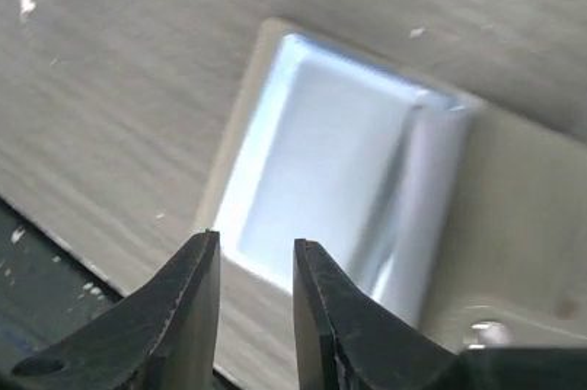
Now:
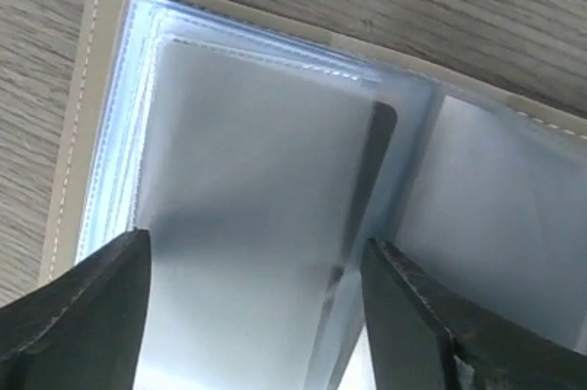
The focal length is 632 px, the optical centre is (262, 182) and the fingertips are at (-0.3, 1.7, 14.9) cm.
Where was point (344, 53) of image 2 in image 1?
[407, 78]
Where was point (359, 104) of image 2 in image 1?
[401, 107]
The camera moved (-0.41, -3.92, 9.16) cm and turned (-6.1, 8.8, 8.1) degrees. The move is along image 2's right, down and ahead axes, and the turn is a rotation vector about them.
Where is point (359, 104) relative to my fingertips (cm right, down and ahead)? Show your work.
Same point in image 1: (401, 107)
Lens distortion: small
Corrected for the turn = (401, 107) rotated by (6.1, -8.8, -8.1) degrees = (287, 28)
Disparity in y = 28 - 104 = -76 px
Pixels from centre = 28 - 182 = -154 px
Depth = (focal length * move down - pixels from centre * move ahead) / disparity = (632 * (-3.92) - (-154) * 9.16) / (-76) = (-2477.44 - (-1410.64)) / (-76) = -1066.8 / (-76) = 14.0 cm
Right of the camera = (x - centre x) * depth / focal length = (359 - 262) * 14.0 / 632 = 2.1 cm
Down from the camera = (y - centre y) * depth / focal length = (104 - 182) * 14.0 / 632 = -1.7 cm
Offset = (right, down, depth) - fingertips = (2.1, -1.7, 14.0) - (-0.3, 1.7, 14.9) = (2.4, -3.4, -0.9) cm
If I closed now, would that point be between the fingertips? no
